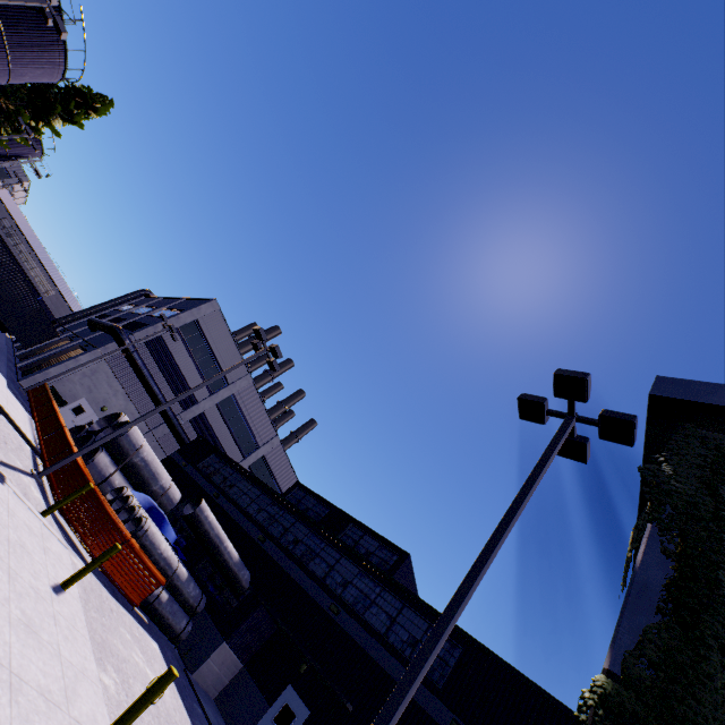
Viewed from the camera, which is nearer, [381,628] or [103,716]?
[103,716]

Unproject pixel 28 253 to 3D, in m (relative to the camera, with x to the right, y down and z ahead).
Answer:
(-53.90, -17.66, 58.56)

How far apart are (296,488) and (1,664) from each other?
2316 cm

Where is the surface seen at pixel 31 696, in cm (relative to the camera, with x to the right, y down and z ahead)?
(-428, 431, 468)

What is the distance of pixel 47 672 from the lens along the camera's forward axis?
5352mm

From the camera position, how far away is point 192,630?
16.2 metres

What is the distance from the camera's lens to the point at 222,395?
3516 centimetres

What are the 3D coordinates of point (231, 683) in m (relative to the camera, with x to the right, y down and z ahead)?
(-5.67, 13.92, 15.71)

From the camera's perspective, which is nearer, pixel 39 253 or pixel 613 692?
pixel 613 692

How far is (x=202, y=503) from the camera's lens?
15453mm

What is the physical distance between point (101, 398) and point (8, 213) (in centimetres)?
5119

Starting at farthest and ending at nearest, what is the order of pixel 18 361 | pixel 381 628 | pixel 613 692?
pixel 18 361
pixel 381 628
pixel 613 692

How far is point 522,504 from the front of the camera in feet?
22.1

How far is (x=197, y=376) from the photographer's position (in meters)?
33.5

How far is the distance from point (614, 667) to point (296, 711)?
15281 mm

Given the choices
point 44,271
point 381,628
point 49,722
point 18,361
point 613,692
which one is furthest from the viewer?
point 44,271

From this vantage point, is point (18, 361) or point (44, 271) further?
point (44, 271)

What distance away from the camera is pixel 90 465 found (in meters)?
17.3

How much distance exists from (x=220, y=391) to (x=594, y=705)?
35.0 meters

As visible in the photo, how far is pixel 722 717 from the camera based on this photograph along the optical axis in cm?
368

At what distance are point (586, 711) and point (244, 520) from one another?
20.4 meters

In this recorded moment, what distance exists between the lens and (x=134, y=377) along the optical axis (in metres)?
29.9

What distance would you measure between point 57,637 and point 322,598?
11637mm
